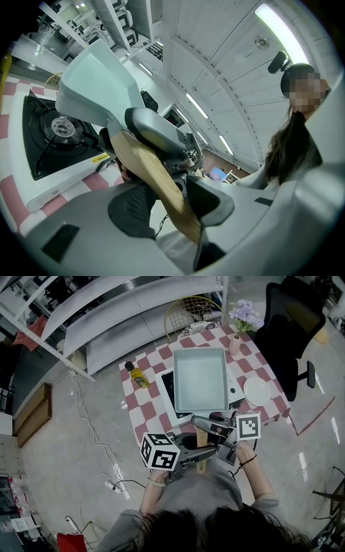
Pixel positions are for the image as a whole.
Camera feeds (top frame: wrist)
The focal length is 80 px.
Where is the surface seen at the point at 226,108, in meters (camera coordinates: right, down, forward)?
(1.787, -0.945, 2.316)

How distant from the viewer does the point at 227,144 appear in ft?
10.830

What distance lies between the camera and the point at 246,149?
264.3cm

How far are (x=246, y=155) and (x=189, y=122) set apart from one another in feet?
11.363

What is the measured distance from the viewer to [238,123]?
7.494 feet

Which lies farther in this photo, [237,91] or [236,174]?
[236,174]

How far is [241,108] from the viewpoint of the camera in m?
1.739

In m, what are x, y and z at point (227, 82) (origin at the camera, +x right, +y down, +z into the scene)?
(1.365, -1.388, 1.570)

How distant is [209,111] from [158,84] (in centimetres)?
316.7

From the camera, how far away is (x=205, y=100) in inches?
113.44

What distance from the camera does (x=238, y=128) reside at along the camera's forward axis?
2405 mm

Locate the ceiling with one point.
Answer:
(226, 49)

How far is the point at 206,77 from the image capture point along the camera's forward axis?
6.537 ft

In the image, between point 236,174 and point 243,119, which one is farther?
point 236,174

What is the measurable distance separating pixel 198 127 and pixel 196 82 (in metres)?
2.766

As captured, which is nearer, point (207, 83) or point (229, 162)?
point (207, 83)

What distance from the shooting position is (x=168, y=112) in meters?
4.857

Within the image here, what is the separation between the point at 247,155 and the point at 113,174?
4.306 metres
